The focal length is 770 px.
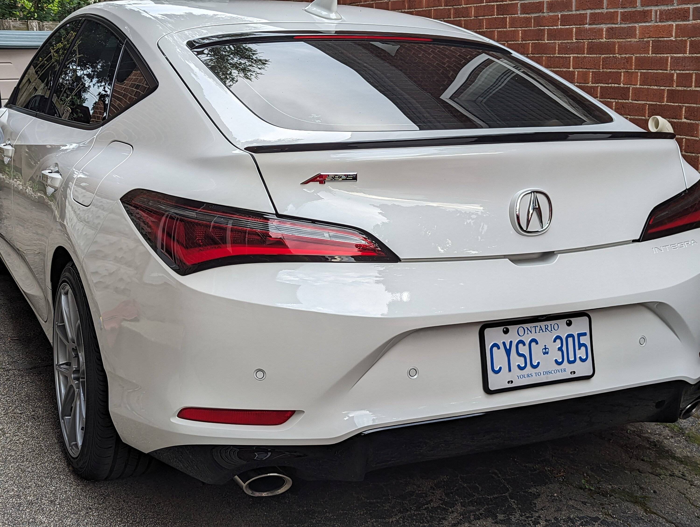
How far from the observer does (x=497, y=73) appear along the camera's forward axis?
2.72m

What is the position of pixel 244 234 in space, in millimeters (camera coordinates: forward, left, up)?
(1847, 252, 69)

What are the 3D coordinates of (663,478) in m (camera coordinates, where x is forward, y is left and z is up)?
(2.66, -1.09, -0.75)

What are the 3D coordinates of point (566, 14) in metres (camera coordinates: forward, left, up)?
(4.96, -1.40, 1.61)

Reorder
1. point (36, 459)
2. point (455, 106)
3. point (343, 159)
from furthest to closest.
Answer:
point (36, 459) > point (455, 106) > point (343, 159)

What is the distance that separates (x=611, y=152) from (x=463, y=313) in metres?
0.66

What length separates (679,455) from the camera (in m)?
2.83

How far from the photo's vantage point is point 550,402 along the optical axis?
6.62 ft

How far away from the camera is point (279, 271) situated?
1834mm

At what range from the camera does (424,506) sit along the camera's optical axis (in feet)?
8.11

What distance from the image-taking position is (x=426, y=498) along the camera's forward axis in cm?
252

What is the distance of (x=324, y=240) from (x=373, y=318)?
0.73 ft

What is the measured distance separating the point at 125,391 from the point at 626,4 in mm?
3766

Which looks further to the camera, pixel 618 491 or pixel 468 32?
pixel 468 32

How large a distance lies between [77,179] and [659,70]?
10.9 feet

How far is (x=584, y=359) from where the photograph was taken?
2.04 metres

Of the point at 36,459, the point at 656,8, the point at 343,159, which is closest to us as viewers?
the point at 343,159

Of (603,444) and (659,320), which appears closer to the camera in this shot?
(659,320)

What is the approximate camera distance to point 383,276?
1.84m

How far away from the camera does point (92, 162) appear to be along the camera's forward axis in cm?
250

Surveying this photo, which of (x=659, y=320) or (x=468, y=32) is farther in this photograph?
(x=468, y=32)

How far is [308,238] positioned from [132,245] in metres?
0.51

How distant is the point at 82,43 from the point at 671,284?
2.50 m
